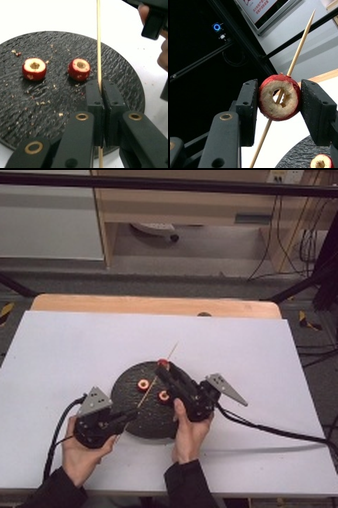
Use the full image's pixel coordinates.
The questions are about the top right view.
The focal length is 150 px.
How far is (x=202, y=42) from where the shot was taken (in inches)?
52.01

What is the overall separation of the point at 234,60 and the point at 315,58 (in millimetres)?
793

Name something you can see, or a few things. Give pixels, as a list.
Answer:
- cored fruit (279, 96)

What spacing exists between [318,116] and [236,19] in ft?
4.829

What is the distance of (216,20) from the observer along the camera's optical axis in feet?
4.608

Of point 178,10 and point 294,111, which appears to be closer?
point 294,111

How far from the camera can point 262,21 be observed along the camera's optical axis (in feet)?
5.073

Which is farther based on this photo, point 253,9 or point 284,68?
point 284,68

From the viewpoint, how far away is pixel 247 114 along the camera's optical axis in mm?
75

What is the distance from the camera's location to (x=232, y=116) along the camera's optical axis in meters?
0.071

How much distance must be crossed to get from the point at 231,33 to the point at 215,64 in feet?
1.053

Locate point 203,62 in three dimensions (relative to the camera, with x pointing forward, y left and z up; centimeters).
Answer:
(126.6, 40.0, 17.3)

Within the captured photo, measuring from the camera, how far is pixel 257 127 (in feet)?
1.485

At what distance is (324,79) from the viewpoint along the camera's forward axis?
0.448 metres

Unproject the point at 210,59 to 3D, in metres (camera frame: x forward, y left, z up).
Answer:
(1.316, 0.358, 0.210)

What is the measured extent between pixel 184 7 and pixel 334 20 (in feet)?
4.126

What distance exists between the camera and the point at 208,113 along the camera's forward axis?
123.2cm

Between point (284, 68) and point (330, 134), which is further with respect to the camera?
point (284, 68)
